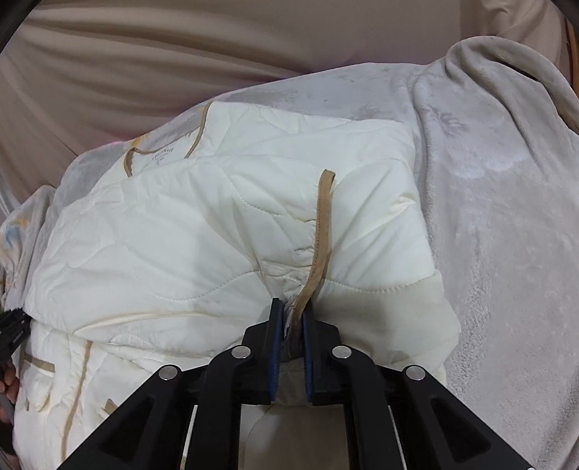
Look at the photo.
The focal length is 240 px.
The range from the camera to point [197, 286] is 0.13 m.
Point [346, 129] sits 0.17 m from the camera.
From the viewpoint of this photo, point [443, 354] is 0.08 m away.
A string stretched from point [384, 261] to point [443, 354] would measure 0.06 m.
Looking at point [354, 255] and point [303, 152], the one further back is point [303, 152].
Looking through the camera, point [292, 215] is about 0.14 m away.
